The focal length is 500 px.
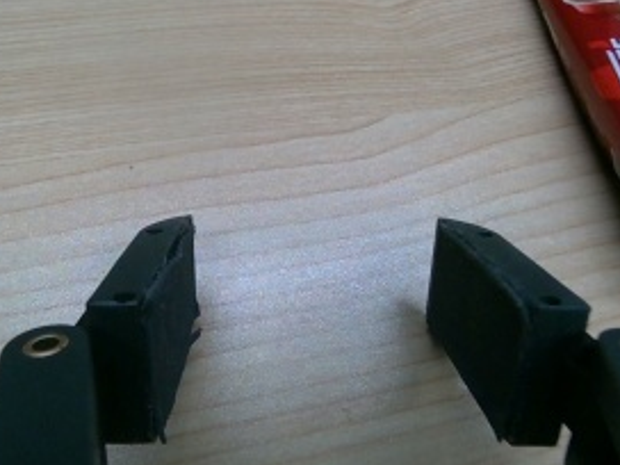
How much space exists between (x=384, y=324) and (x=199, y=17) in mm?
114

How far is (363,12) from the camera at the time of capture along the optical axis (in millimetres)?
165

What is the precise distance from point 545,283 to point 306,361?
5.2cm

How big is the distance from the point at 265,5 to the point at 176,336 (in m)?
0.124

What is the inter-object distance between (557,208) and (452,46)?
0.205 feet

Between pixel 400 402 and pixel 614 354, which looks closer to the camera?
pixel 614 354

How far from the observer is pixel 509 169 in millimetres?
137

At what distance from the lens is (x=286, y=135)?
0.136 m

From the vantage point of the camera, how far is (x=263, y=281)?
11.4 centimetres

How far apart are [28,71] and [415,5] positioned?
12.6 cm

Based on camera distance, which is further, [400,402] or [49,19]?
[49,19]

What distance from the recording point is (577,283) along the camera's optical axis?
0.397 ft

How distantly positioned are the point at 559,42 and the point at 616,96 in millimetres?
33

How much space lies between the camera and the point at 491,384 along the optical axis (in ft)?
0.250

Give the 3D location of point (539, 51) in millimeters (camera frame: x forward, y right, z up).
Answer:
(162, 72, 57)

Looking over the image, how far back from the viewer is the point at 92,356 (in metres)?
0.067

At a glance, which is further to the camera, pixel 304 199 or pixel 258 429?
pixel 304 199

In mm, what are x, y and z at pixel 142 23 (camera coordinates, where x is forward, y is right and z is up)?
(154, -54, 67)

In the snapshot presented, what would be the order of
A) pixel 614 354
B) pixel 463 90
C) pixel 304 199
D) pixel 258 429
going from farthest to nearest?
pixel 463 90 → pixel 304 199 → pixel 258 429 → pixel 614 354

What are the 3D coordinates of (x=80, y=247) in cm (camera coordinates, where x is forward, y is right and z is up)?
(11.3, -5.4, -0.4)

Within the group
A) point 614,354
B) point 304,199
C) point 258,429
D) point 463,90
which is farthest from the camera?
point 463,90

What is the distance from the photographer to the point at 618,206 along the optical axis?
0.134 m

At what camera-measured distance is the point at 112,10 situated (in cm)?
15.6
